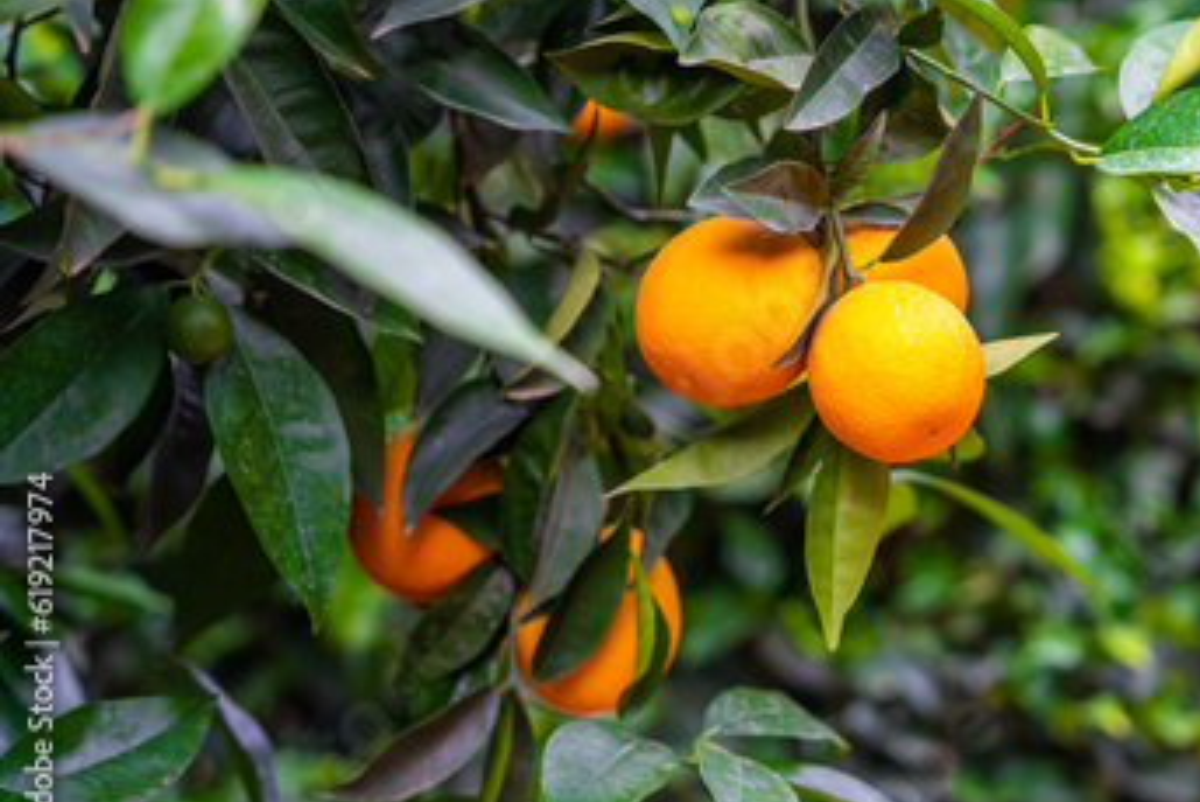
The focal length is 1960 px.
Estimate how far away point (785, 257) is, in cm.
75.7
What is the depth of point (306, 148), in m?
0.722
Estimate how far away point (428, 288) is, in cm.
48.8
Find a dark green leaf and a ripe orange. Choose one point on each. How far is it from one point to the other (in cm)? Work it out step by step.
Dark green leaf: pixel (285, 457), depth ≈ 76.0 cm
Ripe orange: pixel (725, 309), depth ≈ 74.5 cm
Gap across the image ≈ 18.1 cm
Depth gap = 76.0 - 74.5 = 1.5 cm
Distance = √(gap across the image² + depth gap²) = √(18.1² + 1.5²) = 18.2 cm
